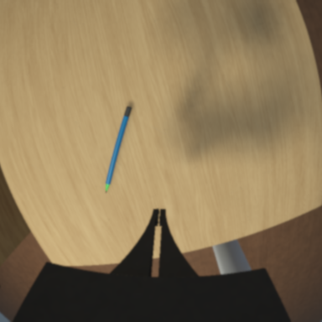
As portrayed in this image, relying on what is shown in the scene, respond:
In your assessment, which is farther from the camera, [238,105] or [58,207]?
[58,207]

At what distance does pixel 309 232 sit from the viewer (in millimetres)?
1115

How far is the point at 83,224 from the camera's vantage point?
297 mm

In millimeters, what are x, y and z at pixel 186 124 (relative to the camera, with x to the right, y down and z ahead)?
(33, -48, 244)

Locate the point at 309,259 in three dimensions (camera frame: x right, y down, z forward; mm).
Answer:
(1378, 944, 1209)

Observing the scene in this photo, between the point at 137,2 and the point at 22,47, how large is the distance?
0.203m

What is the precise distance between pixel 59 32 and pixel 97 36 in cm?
7.0

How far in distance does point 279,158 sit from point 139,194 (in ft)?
0.728

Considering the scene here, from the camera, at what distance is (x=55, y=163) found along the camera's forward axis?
268 mm

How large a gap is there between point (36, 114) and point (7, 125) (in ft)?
0.254

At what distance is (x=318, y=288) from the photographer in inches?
54.50

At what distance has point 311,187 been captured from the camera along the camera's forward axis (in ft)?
0.861

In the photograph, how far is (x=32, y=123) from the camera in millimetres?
251

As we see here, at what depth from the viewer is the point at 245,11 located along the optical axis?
19.2 centimetres

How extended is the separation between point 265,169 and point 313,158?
10.4 cm

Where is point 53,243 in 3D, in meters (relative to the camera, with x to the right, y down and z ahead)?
(-0.222, 0.165, 0.317)

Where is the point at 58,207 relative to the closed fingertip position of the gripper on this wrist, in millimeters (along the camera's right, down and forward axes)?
(-179, 30, 104)

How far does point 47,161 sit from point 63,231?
13.3 cm

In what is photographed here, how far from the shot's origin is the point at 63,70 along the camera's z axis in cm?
22.9

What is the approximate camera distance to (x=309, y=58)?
0.663 feet

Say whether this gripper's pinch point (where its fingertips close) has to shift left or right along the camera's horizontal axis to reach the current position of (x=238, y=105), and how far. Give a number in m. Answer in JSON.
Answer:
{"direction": "right", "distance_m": 0.106}
